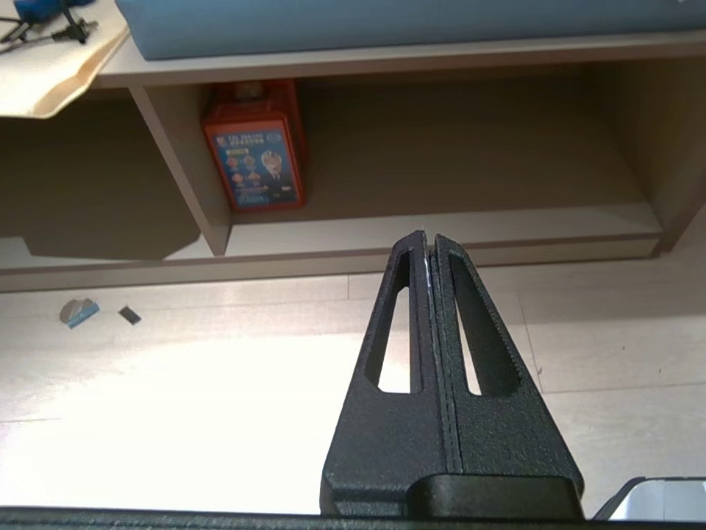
From the lens, the point at x=465, y=85 is about 110.0 cm away.
The distance between the lens and the point at x=56, y=260 is 88.9 cm.
The z-distance from the camera to the point at x=163, y=281 is 91.4 cm.
